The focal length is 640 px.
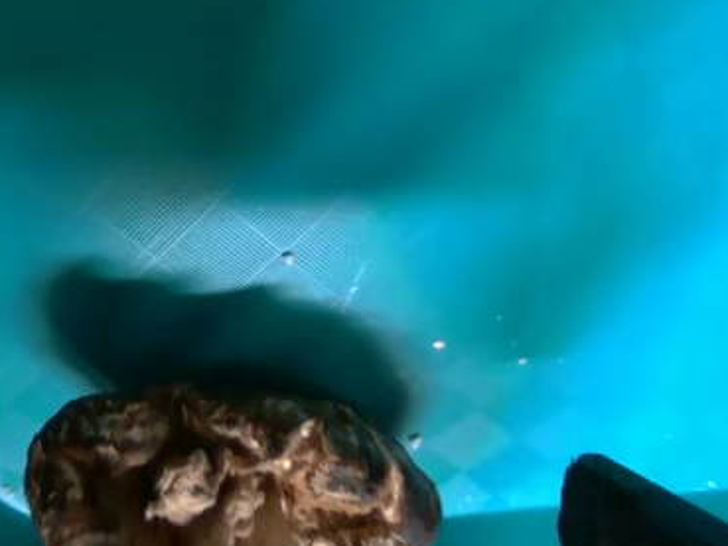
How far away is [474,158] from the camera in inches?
3.54

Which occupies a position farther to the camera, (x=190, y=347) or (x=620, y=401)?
(x=620, y=401)

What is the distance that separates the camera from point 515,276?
10.3cm

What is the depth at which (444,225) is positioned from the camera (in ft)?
0.311

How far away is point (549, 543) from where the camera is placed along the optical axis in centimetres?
14.0

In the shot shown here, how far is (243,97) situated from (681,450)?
114 millimetres

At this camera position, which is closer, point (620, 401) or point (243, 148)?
point (243, 148)

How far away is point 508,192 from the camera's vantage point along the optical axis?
9.4 centimetres

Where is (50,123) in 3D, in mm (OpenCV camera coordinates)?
(-38, -18, 73)

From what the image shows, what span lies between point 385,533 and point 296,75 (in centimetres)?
7.3

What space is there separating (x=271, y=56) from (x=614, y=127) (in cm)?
4.8

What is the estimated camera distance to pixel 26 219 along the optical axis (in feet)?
0.261

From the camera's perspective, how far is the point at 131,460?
0.081 meters

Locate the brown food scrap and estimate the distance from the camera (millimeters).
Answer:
(225, 485), 87 millimeters

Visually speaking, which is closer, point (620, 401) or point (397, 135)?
point (397, 135)

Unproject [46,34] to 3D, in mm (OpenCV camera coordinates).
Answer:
(-36, -27, 68)

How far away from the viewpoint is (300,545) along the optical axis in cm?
9.4
